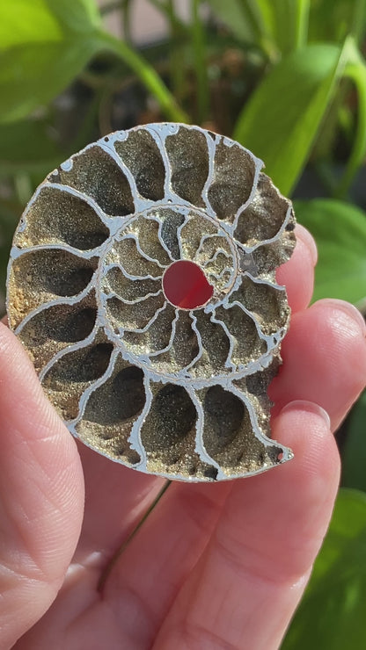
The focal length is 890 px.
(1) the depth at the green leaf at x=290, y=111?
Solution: Estimated at 8.8 in.
